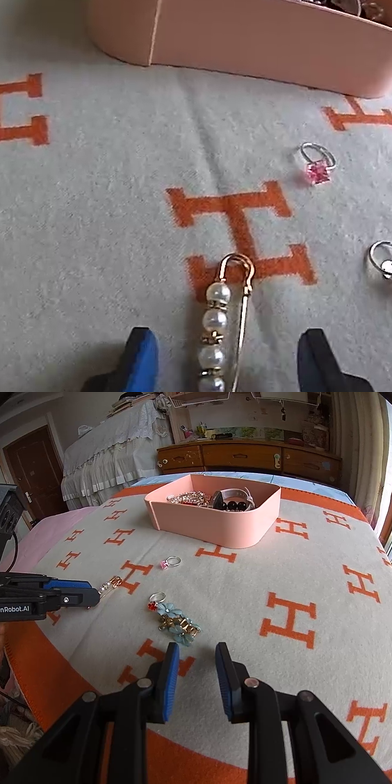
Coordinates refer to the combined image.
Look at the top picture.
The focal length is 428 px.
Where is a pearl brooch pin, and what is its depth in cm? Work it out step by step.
Location: (224, 333)
Endpoints: (201, 329), (244, 336)
Size in the image = sqrt((244 - 201)^2 + (336 - 329)^2) = 44 px
Actual size ≈ 1.4 cm
Depth = focal length * actual size / size in the image = 428 * 1.4 / 44 = 13.6 cm
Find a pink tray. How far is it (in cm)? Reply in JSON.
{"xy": [266, 24], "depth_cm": 17.1}
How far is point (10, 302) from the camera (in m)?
0.12
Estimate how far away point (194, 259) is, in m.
0.14
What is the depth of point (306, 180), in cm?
17.4
